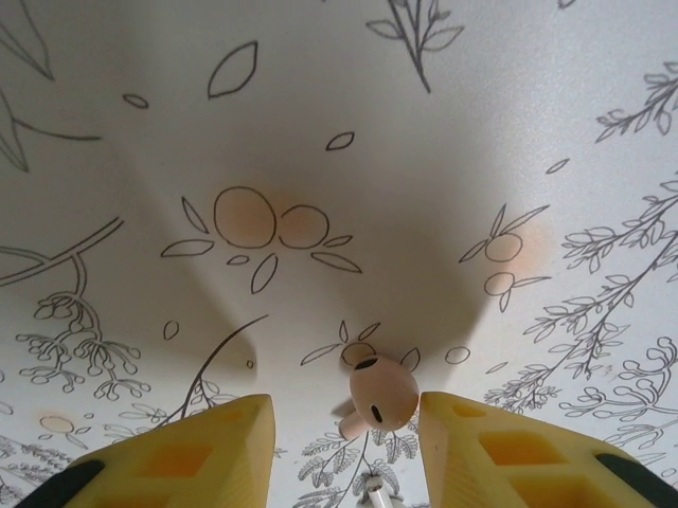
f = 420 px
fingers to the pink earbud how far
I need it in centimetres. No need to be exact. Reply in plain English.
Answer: Something like 1 centimetre.
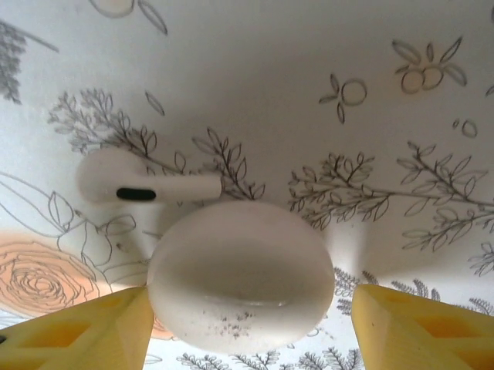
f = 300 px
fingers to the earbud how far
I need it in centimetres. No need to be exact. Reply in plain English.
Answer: Something like 6 centimetres.
